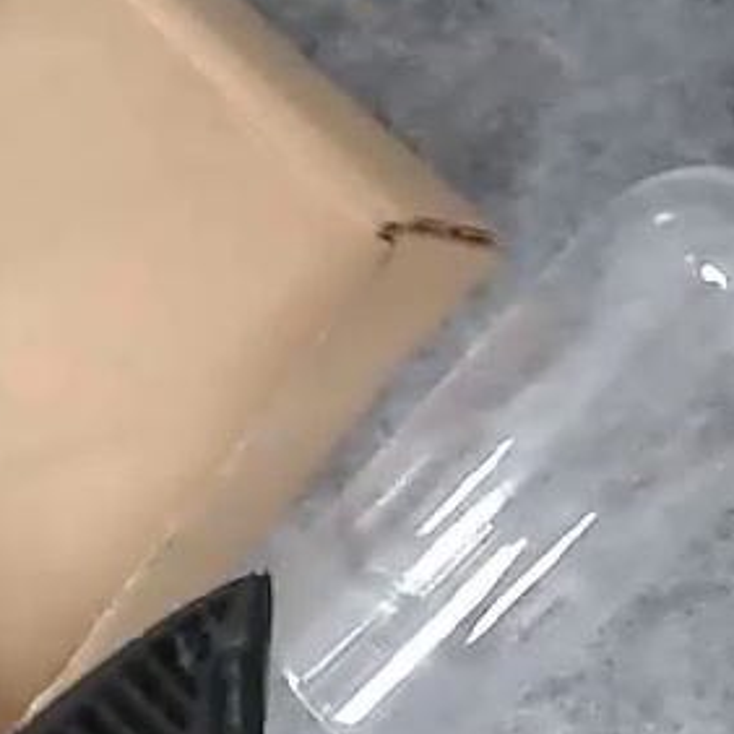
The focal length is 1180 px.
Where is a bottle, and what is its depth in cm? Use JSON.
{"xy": [680, 344], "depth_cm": 18.8}
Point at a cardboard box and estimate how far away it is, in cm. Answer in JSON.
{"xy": [183, 258], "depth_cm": 21.7}
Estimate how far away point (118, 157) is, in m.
0.218
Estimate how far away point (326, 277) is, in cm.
20.8
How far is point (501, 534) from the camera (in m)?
0.206
